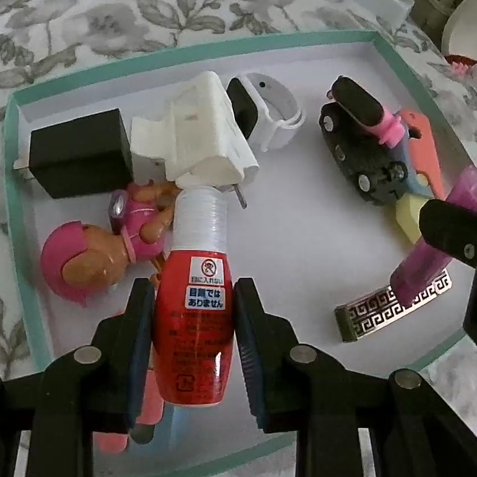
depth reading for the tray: 205mm
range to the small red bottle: 105mm
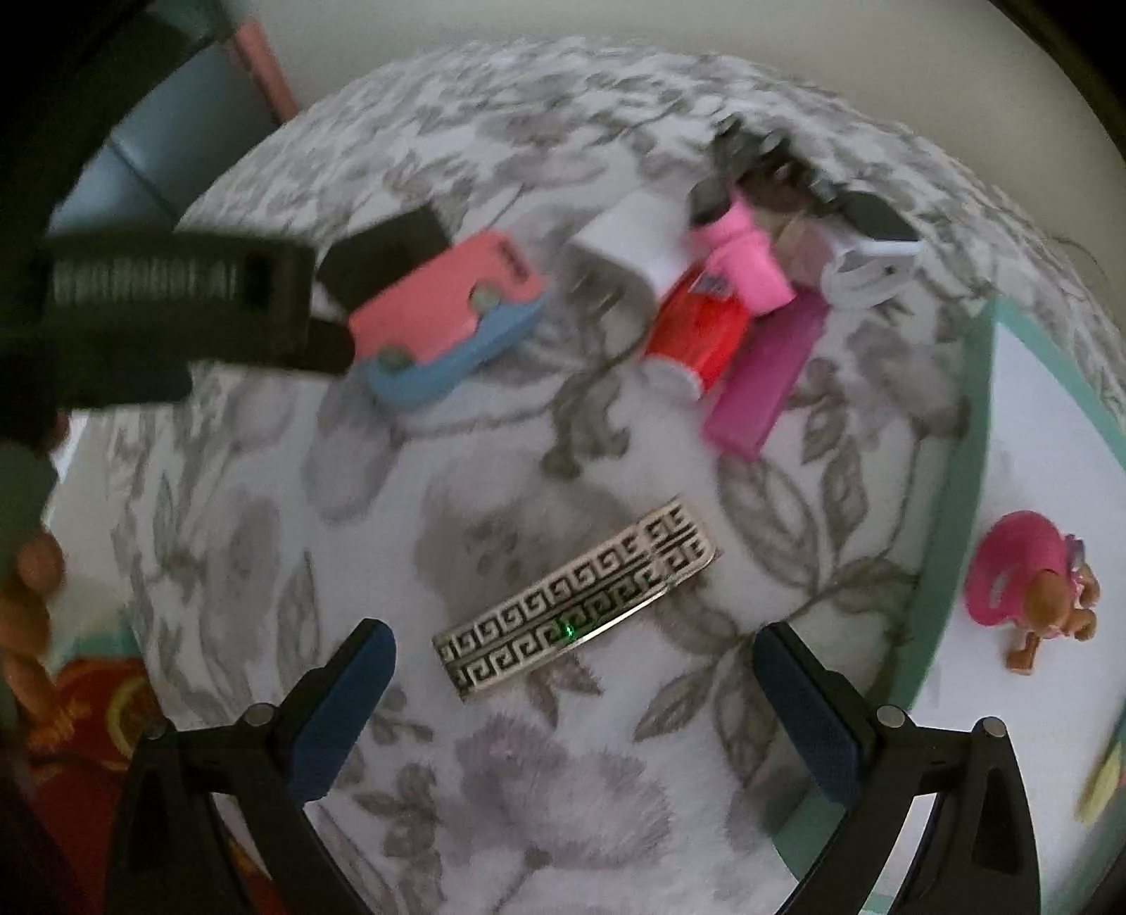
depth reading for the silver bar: 119mm
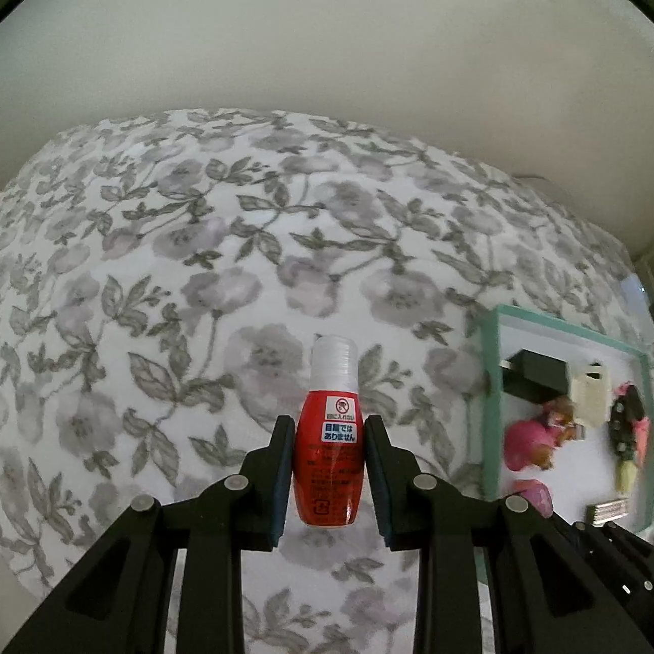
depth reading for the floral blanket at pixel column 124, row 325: 228mm
